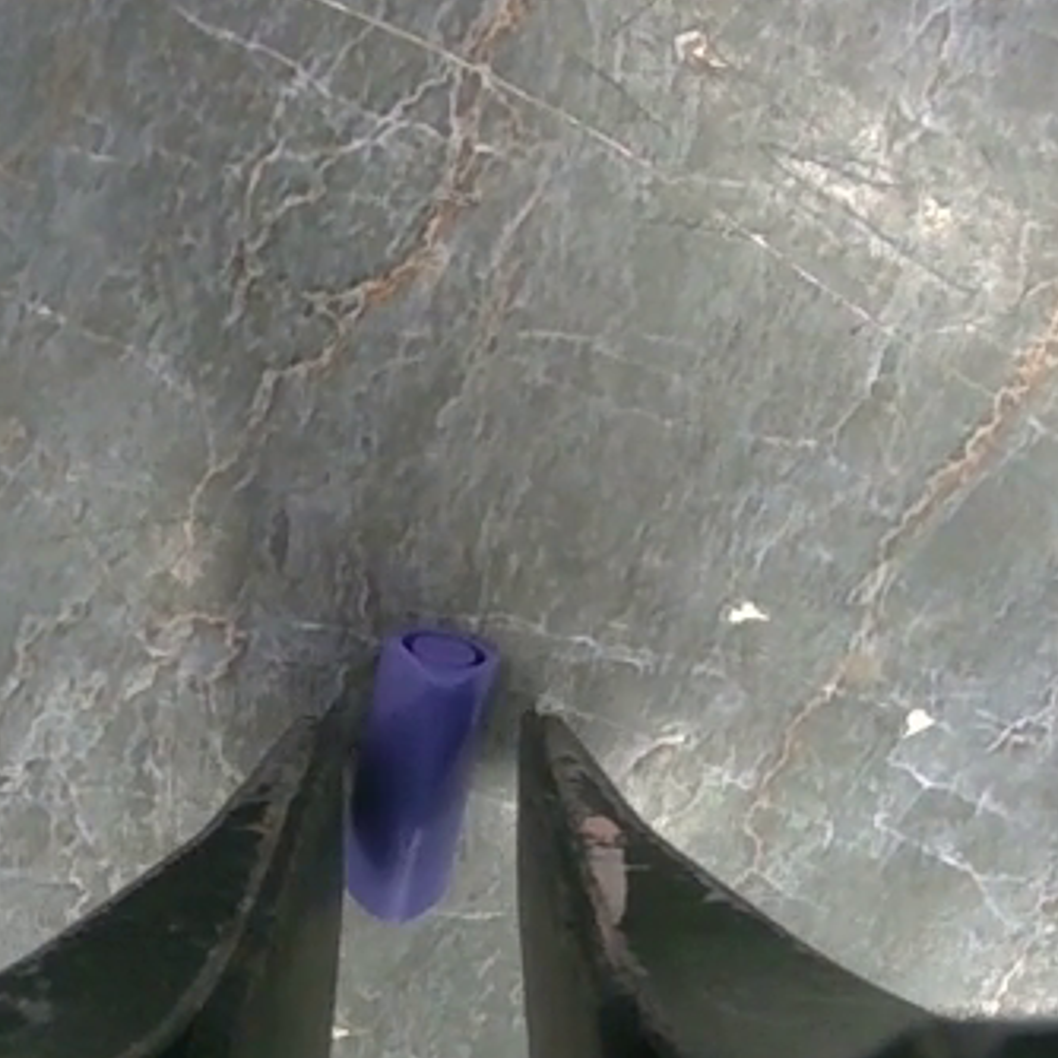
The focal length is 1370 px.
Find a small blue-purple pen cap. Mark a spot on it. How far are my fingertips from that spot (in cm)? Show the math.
Where the fingertips would meet: at (428, 736), depth ~ 14.9 cm
Small blue-purple pen cap: at (438, 669), depth ~ 14.2 cm
Ahead = object depth - fingertip depth = 14.2 - 14.9 = -0.7 cm
Right of the fingertips ~ 0.1 cm
Down from the fingertips ~ -0.8 cm
Straight-line distance = sqrt(ahead**2 + right**2 + down**2) = sqrt((-0.7)**2 + 0.1**2 + (-0.8)**2) = 1.1 cm
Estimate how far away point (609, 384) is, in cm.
14.0
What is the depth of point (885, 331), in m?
0.138
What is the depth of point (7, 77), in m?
0.129
